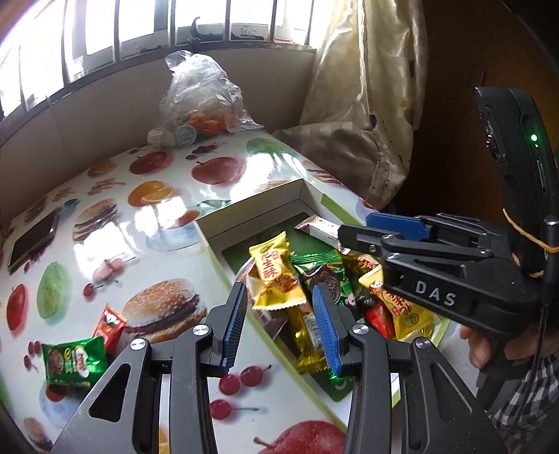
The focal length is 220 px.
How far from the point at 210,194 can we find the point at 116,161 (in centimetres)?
28.3

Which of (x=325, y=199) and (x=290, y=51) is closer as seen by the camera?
(x=325, y=199)

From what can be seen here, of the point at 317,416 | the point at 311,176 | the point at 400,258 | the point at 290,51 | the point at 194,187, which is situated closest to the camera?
the point at 400,258

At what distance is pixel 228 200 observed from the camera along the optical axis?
11.11 inches

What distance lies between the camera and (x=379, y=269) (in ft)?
0.584

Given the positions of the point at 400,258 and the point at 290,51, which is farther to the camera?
the point at 290,51

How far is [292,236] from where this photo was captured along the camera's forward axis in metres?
0.245

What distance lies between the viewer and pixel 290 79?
535 millimetres

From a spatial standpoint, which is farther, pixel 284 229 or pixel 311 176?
pixel 311 176

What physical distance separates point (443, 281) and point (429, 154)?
77.4 cm

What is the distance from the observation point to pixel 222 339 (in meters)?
0.072

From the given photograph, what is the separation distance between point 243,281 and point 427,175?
827 millimetres

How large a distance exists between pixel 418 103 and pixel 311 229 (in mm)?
544

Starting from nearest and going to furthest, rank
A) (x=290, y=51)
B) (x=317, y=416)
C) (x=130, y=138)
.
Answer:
1. (x=317, y=416)
2. (x=130, y=138)
3. (x=290, y=51)

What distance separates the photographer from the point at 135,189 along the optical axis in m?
0.289

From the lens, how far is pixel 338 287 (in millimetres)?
189

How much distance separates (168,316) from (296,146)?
21.82 inches

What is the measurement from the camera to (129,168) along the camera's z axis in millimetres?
331

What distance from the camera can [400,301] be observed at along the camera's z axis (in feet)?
0.516

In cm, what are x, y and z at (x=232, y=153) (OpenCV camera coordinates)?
(-8.3, -14.7, 36.7)

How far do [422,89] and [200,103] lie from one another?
57.2cm

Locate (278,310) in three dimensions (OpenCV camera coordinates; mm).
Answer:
(0, 59, 160)

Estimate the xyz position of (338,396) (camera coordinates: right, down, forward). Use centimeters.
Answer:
(5.0, 13.5, 13.6)
